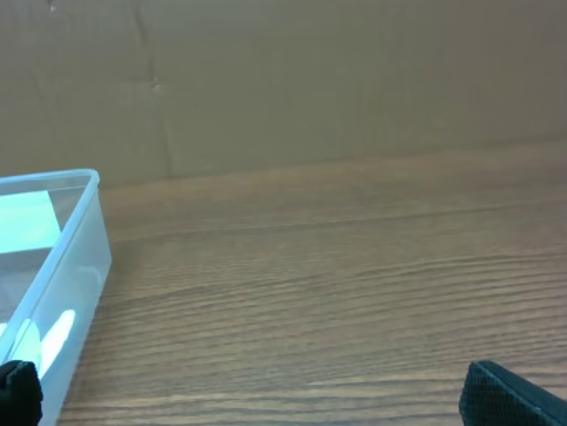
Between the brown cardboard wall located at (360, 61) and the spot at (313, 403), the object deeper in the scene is the brown cardboard wall located at (360, 61).
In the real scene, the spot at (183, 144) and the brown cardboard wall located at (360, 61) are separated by 25.4 cm, point to point.
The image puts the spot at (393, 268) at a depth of 40.9 cm.
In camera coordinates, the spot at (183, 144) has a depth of 60.3 cm.
